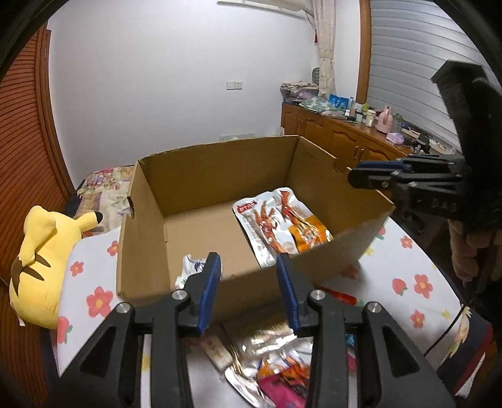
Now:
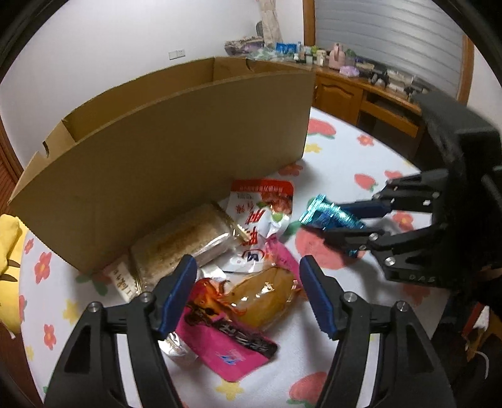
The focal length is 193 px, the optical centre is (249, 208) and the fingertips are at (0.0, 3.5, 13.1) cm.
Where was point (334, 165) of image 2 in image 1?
[380, 268]
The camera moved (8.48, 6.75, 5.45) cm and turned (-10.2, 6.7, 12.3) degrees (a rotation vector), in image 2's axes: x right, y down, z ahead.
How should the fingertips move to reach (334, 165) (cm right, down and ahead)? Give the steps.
Same point in image 1: (380, 268)
Lens distortion: too large to triangulate
Depth by eye ≈ 24.3 cm
Right of the camera ≈ 11.7 cm
Down from the camera ≈ -5.9 cm
Offset = (right, down, depth) - fingertips = (11.7, -5.9, 24.3) - (0.0, 3.5, 13.1) = (11.7, -9.4, 11.2) cm
If I closed now, would that point be between the fingertips? no
